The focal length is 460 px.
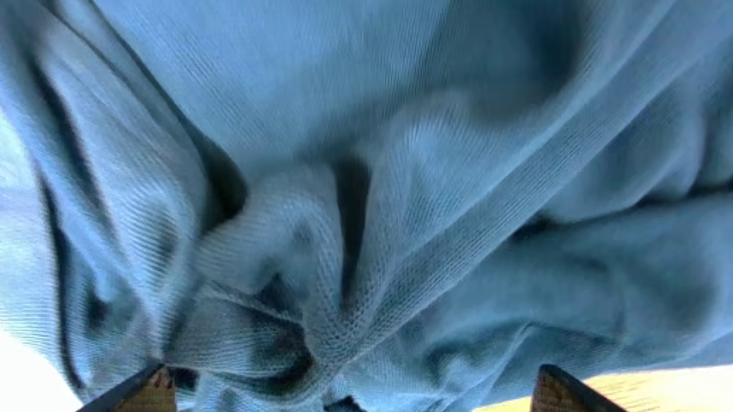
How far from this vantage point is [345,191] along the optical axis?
110 mm

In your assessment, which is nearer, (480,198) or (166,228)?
(166,228)

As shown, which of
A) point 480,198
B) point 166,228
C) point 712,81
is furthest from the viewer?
point 712,81

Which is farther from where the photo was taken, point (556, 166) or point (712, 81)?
point (712, 81)

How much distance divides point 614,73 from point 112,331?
0.174 metres

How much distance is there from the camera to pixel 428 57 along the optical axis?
0.118 meters

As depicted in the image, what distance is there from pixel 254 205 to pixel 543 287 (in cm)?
11.5

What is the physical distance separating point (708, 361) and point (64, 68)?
0.298m

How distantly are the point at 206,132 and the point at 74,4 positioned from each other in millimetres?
39

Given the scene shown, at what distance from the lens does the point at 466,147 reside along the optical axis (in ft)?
0.352

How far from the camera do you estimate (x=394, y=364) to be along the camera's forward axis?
0.498 feet

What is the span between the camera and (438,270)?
11.5 centimetres

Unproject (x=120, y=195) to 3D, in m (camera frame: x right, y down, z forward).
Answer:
(-0.049, -0.002, 0.091)

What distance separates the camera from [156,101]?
0.101 meters

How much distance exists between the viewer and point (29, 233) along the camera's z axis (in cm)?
15.3

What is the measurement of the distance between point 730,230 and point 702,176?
0.93 inches

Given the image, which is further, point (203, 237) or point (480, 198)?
point (480, 198)

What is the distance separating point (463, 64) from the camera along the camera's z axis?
118 millimetres

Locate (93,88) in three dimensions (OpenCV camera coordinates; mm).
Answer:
(-58, -25, 97)

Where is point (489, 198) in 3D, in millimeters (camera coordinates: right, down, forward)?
(32, -2, 119)

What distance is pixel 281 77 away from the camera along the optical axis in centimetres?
10.8

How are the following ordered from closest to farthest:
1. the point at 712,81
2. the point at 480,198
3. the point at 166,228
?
the point at 166,228, the point at 480,198, the point at 712,81

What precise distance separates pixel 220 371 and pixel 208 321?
0.012 m
